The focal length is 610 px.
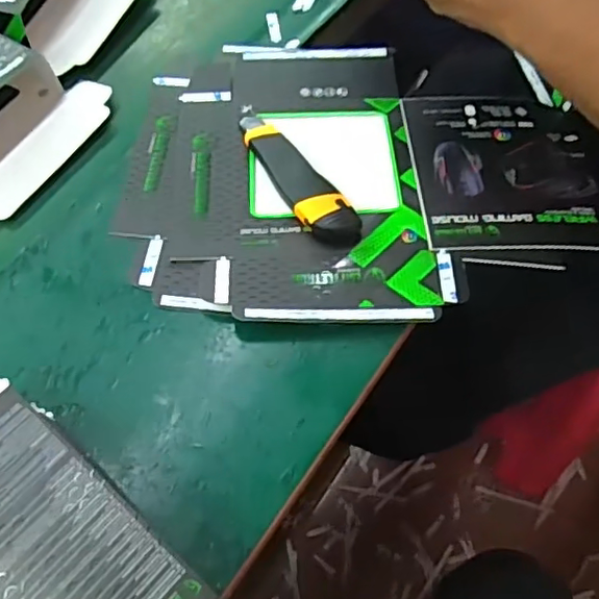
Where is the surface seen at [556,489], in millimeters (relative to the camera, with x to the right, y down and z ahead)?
(471, 353, 1172)

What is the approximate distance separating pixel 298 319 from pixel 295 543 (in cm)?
77.5

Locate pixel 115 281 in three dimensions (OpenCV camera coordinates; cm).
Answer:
(-15.1, -1.4, 48.6)

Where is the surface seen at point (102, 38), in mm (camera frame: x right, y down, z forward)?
(-216, -284, 662)

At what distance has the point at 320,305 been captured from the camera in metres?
0.468

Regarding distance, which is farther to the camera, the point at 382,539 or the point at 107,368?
the point at 382,539

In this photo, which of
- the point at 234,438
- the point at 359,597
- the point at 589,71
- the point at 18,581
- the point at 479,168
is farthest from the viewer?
the point at 359,597

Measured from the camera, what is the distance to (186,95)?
59.4 cm

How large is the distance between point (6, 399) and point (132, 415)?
3.72 inches

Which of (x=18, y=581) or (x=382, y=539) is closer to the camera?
(x=18, y=581)

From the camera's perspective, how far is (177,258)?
499 mm

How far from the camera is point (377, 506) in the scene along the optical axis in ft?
3.783

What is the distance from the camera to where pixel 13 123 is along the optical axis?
596mm

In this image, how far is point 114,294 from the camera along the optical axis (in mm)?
480

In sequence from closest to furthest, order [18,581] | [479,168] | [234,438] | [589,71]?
[18,581], [234,438], [589,71], [479,168]

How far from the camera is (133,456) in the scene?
0.407 metres

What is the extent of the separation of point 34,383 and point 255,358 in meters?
0.168

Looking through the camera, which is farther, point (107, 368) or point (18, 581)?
point (107, 368)

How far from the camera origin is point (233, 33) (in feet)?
2.157

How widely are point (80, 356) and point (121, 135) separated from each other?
23.4 cm

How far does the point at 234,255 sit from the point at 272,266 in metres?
0.032

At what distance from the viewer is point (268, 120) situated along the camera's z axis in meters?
0.573

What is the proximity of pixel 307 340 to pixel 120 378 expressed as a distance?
0.473 feet
